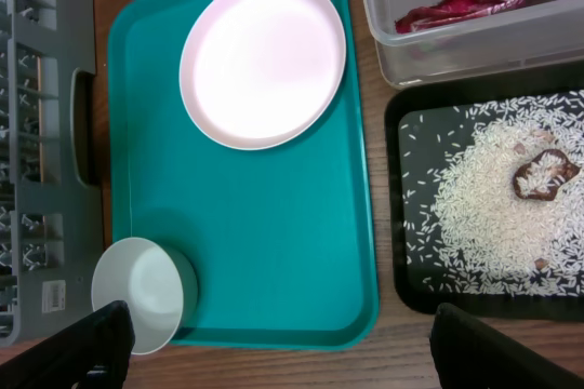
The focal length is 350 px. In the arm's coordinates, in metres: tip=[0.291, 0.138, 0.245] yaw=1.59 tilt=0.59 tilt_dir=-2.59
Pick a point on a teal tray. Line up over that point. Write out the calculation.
Teal tray: at (263, 212)
Where the gripper would land: (365, 248)
Gap right in the picture ≈ -0.106 m
Gap up in the picture ≈ 0.034 m
Picture right, in the arm's axes = (cos(yaw), sin(yaw)) = (cos(1.59), sin(1.59)) = (-0.019, 1.000)
Picture up, in the arm's axes = (-sin(yaw), cos(yaw)) = (-1.000, -0.019)
Move = gap right · picture right + gap up · picture up = -0.106 · (-0.019, 1.000) + 0.034 · (-1.000, -0.019) = (-0.032, -0.107) m
Target = tip + move = (0.291, 0.138) + (-0.032, -0.107) = (0.259, 0.031) m
Distance to move = √((-0.032)² + (-0.107)²) = 0.112 m
Lined up before moving (within 0.02 m)? 0.112 ≥ 0.02, so no
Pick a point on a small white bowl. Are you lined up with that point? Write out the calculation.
Small white bowl: at (145, 277)
Where the gripper would land: (365, 248)
Gap right in the picture ≈ -0.254 m
Gap up in the picture ≈ -0.042 m
Picture right, in the arm's axes = (cos(yaw), sin(yaw)) = (cos(1.59), sin(1.59)) = (-0.019, 1.000)
Picture up, in the arm's axes = (-sin(yaw), cos(yaw)) = (-1.000, -0.019)
Move = gap right · picture right + gap up · picture up = -0.254 · (-0.019, 1.000) + (-0.042) · (-1.000, -0.019) = (0.047, -0.253) m
Target = tip + move = (0.291, 0.138) + (0.047, -0.253) = (0.338, -0.115) m
Distance to move = √(0.047² + (-0.253)²) = 0.257 m
Lined up (within 0.02 m)? 0.257 ≥ 0.02, so no
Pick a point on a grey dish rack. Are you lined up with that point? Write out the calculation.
Grey dish rack: at (20, 215)
Where the gripper would land: (365, 248)
Gap right in the picture ≈ -0.336 m
Gap up in the picture ≈ 0.029 m
Picture right, in the arm's axes = (cos(yaw), sin(yaw)) = (cos(1.59), sin(1.59)) = (-0.019, 1.000)
Picture up, in the arm's axes = (-sin(yaw), cos(yaw)) = (-1.000, -0.019)
Move = gap right · picture right + gap up · picture up = -0.336 · (-0.019, 1.000) + 0.029 · (-1.000, -0.019) = (-0.023, -0.337) m
Target = tip + move = (0.291, 0.138) + (-0.023, -0.337) = (0.268, -0.199) m
Distance to move = √((-0.023)² + (-0.337)²) = 0.338 m
Lined up (within 0.02 m)? 0.338 ≥ 0.02, so no
